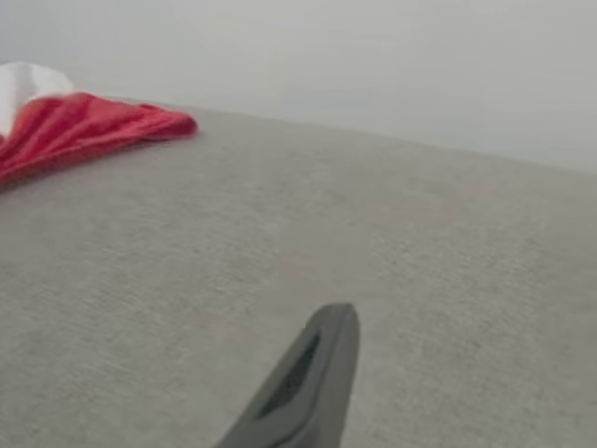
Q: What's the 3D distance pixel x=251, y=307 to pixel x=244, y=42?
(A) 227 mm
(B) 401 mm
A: (B) 401 mm
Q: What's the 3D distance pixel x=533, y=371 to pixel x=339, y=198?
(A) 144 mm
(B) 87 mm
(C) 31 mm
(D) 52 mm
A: (A) 144 mm
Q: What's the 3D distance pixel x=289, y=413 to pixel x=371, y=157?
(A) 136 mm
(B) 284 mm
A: (B) 284 mm
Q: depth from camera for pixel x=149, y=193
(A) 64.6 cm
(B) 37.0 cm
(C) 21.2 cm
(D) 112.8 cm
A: (B) 37.0 cm
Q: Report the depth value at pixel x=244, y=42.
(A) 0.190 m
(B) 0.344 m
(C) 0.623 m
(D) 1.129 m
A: (C) 0.623 m
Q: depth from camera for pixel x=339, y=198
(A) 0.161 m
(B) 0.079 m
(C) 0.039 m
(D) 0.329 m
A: (D) 0.329 m
